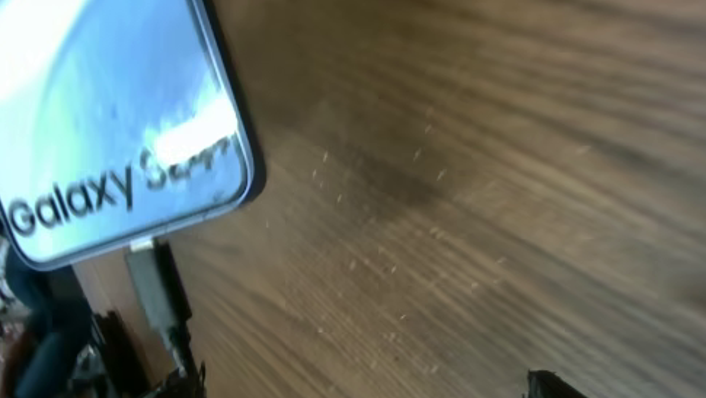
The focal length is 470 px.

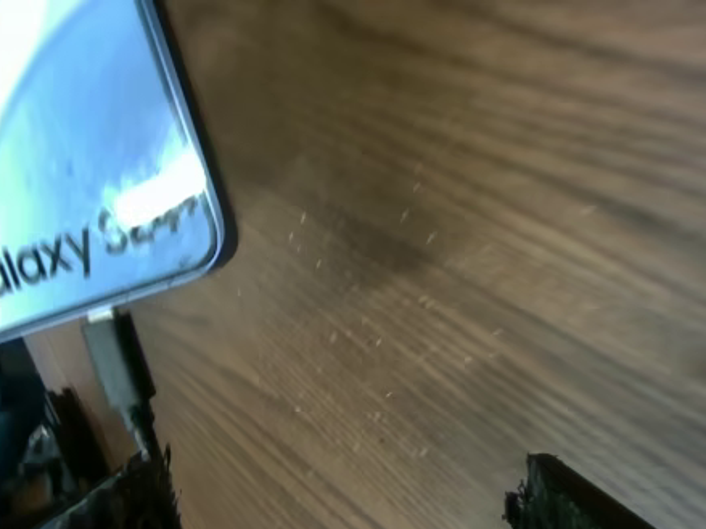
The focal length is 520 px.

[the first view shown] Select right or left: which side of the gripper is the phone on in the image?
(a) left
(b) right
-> a
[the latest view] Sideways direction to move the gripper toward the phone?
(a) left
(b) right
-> a
